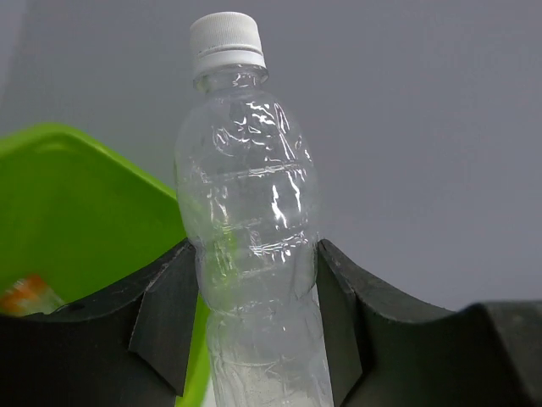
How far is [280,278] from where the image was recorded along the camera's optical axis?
0.437 feet

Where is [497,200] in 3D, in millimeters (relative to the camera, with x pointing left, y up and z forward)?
(-387, 14, 567)

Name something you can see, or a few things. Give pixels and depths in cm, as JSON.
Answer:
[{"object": "white cap", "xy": [227, 38], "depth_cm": 13.8}]

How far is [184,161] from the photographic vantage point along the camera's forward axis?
13.8 centimetres

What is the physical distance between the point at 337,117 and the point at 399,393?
0.484 meters

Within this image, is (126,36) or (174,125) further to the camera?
(174,125)

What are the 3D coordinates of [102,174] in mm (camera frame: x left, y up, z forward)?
(228, 45, 439)

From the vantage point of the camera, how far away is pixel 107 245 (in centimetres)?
49.4

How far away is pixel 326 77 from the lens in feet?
1.582

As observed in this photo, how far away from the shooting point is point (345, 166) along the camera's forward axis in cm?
54.3

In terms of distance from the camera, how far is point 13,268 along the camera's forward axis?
0.505 m

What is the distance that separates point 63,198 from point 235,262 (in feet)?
1.393

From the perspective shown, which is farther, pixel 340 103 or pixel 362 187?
pixel 362 187

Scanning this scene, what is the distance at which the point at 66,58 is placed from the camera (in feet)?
1.662

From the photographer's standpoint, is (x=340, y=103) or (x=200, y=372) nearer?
(x=200, y=372)

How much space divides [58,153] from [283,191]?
40.5 cm

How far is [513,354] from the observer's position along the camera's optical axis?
32 millimetres

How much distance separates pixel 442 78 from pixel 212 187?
1.534 feet
